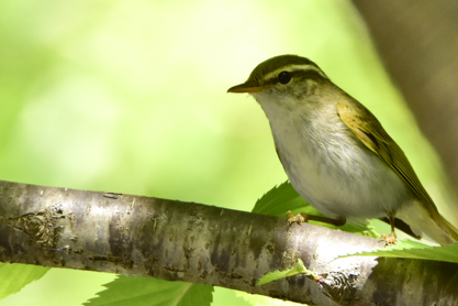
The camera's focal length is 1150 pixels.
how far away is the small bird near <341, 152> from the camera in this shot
Approximately 412 millimetres.
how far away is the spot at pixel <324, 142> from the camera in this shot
Approximately 415 millimetres.
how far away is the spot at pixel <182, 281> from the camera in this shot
Approximately 263 millimetres.
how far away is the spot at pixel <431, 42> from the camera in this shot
Approximately 158 millimetres.
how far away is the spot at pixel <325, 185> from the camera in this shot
Approximately 404 millimetres.
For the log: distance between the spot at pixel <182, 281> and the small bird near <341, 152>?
My estimate is 157 millimetres.
